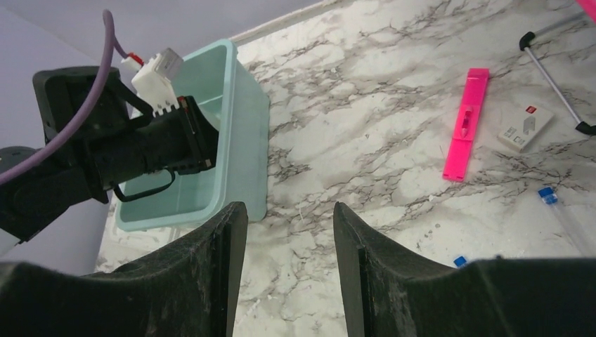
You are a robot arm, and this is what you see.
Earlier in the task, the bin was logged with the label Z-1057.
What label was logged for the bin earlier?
The label was Z-1057.
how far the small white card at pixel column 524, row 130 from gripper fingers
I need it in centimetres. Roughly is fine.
~35 centimeters
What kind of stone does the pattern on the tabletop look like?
Marble
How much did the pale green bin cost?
The photo can't show what the bin cost, so I can't tell.
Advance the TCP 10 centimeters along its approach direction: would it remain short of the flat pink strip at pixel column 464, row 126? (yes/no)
yes
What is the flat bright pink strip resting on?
The pink strip is resting on the tabletop.
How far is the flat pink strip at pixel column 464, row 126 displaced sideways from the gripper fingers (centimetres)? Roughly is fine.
22 centimeters to the right
